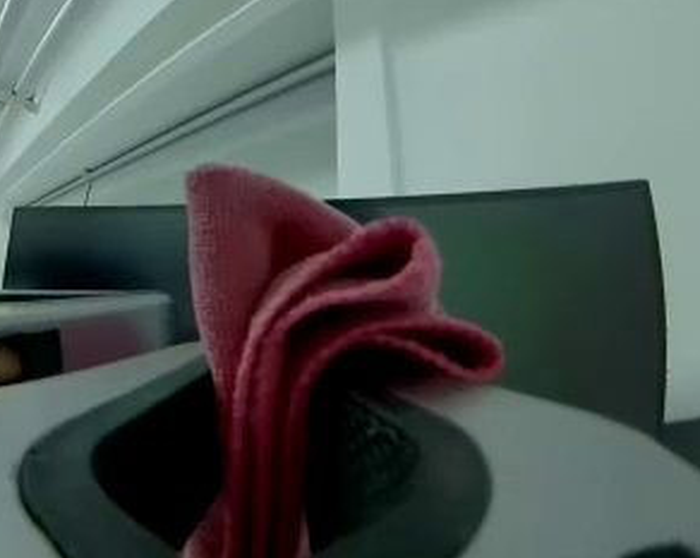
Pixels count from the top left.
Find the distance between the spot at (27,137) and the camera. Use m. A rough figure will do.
1.66 m
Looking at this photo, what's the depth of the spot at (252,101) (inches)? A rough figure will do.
37 in
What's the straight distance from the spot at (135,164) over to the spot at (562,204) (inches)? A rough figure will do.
62 in
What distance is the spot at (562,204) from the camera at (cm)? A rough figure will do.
26 cm
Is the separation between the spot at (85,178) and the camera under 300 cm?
yes
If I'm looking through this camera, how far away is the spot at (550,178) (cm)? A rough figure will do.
42 cm
